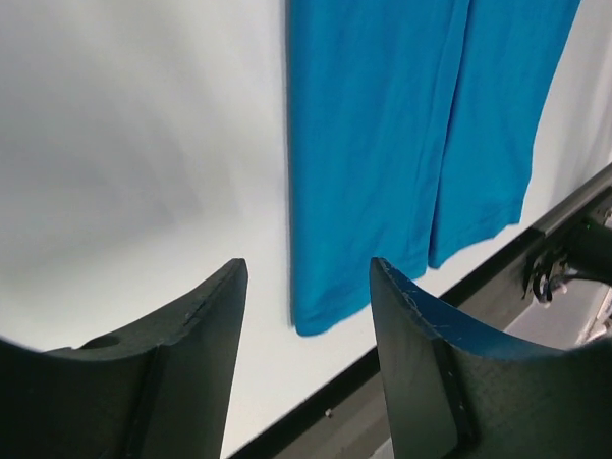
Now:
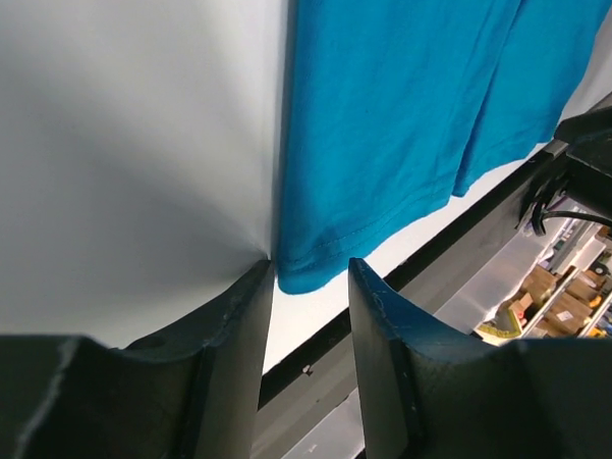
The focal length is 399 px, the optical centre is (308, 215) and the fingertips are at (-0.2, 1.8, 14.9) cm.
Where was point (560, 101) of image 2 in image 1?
[518, 193]
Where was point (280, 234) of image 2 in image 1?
[293, 293]
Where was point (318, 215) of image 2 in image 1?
[320, 279]
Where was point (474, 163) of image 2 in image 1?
[442, 244]
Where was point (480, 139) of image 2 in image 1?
[442, 227]
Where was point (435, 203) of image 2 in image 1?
[413, 273]
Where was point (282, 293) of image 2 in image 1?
[298, 335]
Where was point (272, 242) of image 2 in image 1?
[288, 302]
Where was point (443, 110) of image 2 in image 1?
[403, 211]
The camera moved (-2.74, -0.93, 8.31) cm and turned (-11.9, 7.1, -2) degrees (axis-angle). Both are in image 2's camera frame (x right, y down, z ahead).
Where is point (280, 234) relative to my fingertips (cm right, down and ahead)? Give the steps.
In image 1: (293, 293)
Lens distortion: small
Corrected for the turn = (293, 293) rotated by (11.9, -7.1, 2) degrees = (242, 208)
Parallax in x = 242 - 280 = -38 px
Pixels from centre = 242 - 308 = -66 px
Depth = (focal length · move right - pixels from centre · move ahead) / parallax = (399 · (-2.74) - (-66) · 8.31) / (-38) = (-1093.26 - (-548.46)) / (-38) = -544.8 / (-38) = 14.3 cm
Right of the camera = (x - centre x) · depth / focal length = (280 - 308) · 14.3 / 399 = -1.0 cm
Down from the camera = (y - centre y) · depth / focal length = (234 - 215) · 14.3 / 399 = 0.7 cm
Offset = (right, down, depth) - fingertips = (-1.0, 0.7, 14.3) - (-0.2, 1.8, 14.9) = (-0.8, -1.1, -0.6) cm
Between the fingers? maybe
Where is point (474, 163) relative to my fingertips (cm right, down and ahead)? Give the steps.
In image 1: (442, 244)
Lens distortion: small
Corrected for the turn = (442, 244) rotated by (11.9, -7.1, 2) degrees = (390, 165)
Parallax in x = 390 - 474 = -84 px
Pixels from centre = 390 - 308 = 82 px
Depth = (focal length · move right - pixels from centre · move ahead) / parallax = (399 · (-2.74) - 82 · 8.31) / (-84) = (-1093.26 - 681.42) / (-84) = -1774.68 / (-84) = 21.1 cm
Right of the camera = (x - centre x) · depth / focal length = (474 - 308) · 21.1 / 399 = 8.8 cm
Down from the camera = (y - centre y) · depth / focal length = (163 - 215) · 21.1 / 399 = -2.7 cm
Offset = (right, down, depth) - fingertips = (8.8, -2.7, 21.1) - (-0.2, 1.8, 14.9) = (9.0, -4.5, 6.2) cm
Between the fingers? no
